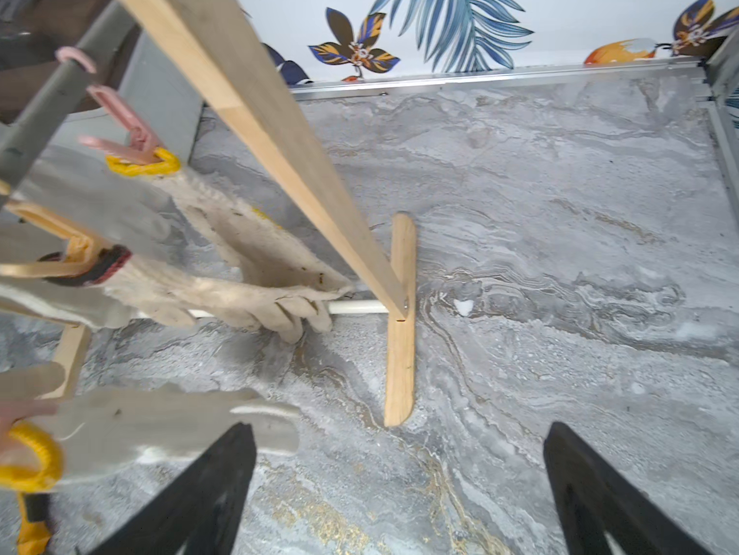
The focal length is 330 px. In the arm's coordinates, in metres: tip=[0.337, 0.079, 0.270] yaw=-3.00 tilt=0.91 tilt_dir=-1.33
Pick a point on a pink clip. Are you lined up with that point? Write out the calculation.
Pink clip: at (66, 53)
Spot straight below the gripper: (433, 428)
Error right in the image ~ -0.160 m
Error up in the image ~ 0.152 m
Image right, in the arm's axes = (cos(yaw), sin(yaw)) = (cos(-3.00), sin(-3.00)) = (-0.990, -0.141)
Image up, in the arm's axes = (-sin(yaw), cos(yaw)) = (0.141, -0.990)
Move = error right * image right + error up * image up = -0.160 * (-0.990, -0.141) + 0.152 * (0.141, -0.990) = (0.180, -0.128) m
Goal = tip + move = (0.337, 0.079) + (0.180, -0.128) = (0.517, -0.049) m
Distance to move = sqrt(0.180**2 + (-0.128)**2) = 0.221 m
Lined up (within 0.02 m)? 0.221 >= 0.02, so no
